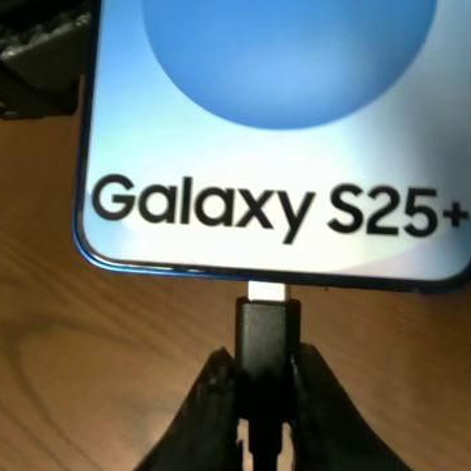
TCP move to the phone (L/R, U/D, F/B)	right by 0.6cm, up by 5.5cm and forward by 0.4cm
